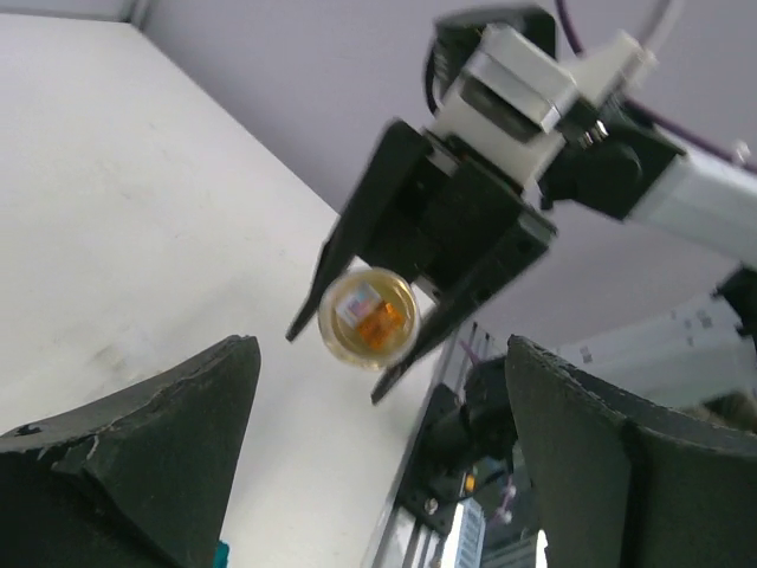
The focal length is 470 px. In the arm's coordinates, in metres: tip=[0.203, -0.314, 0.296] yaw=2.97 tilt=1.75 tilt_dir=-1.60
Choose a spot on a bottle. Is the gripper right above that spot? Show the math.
Bottle: pixel (369, 314)
Where the gripper would land: below the picture
Gap right in the picture ~ 0.009 m
Gap up in the picture ~ 0.042 m
Picture right, in the arm's axes = (cos(yaw), sin(yaw)) = (cos(2.97), sin(2.97)) = (-0.985, 0.171)
Picture up, in the arm's axes = (-sin(yaw), cos(yaw)) = (-0.171, -0.985)
Move = gap right * picture right + gap up * picture up = 0.009 * (-0.985, 0.171) + 0.042 * (-0.171, -0.985) = (-0.016, -0.040) m
New position = tip + move = (0.203, -0.314) + (-0.016, -0.040) = (0.187, -0.354) m
Distance to move = sqrt((-0.016)**2 + (-0.040)**2) = 0.043 m
Lined up (within 0.02 m)? 0.043 >= 0.02, so no
